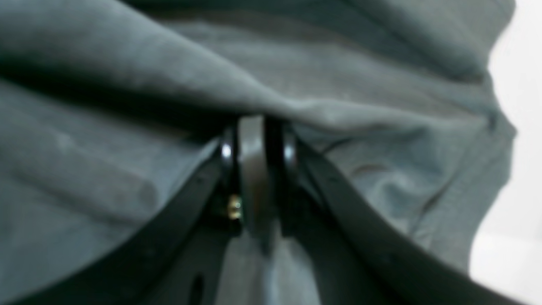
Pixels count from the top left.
point (252, 67) z distance from camera (centimeters) = 11.6
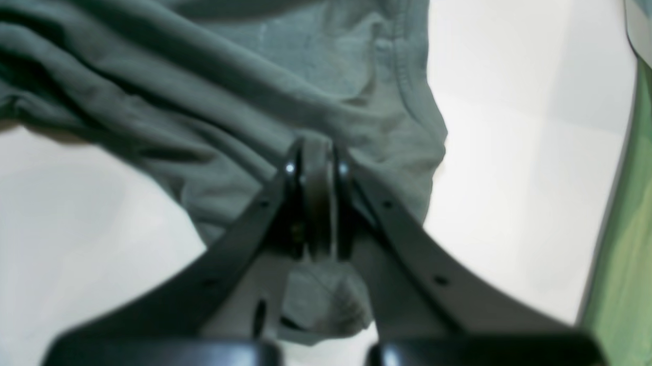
point (222, 101) z distance from camera (centimeters) = 17.3
